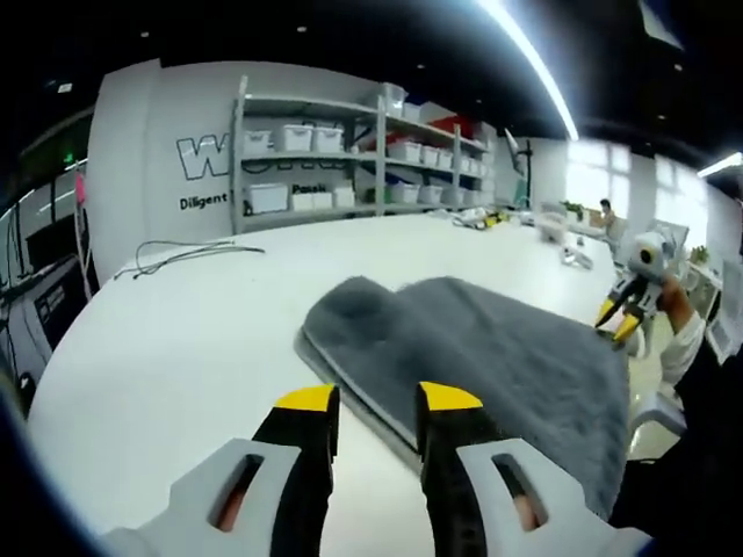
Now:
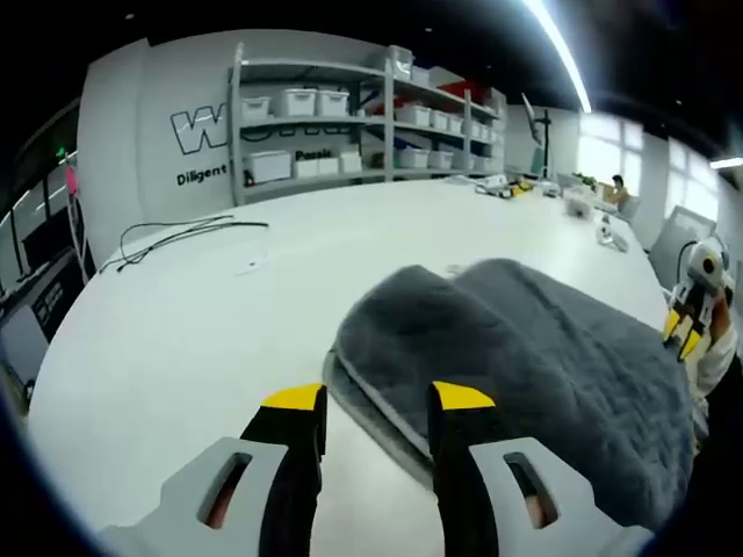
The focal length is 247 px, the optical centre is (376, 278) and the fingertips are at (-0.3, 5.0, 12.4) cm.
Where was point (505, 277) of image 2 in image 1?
[440, 289]
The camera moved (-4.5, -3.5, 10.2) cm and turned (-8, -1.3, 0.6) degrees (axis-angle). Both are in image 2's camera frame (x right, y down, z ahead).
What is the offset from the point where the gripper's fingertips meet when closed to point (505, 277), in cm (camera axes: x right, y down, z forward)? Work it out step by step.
Match in image 1: (440, 289)
Lens distortion: too large to triangulate
Depth ≈ 27.8 cm
Right of the camera ≈ 16.2 cm
Down from the camera ≈ -0.1 cm
Offset = (right, down, depth) − fingertips = (16.2, -0.1, 27.8) − (-0.3, 5.0, 12.4) = (16.5, -5.1, 15.4) cm
If I closed now, would that point be between the fingertips? no
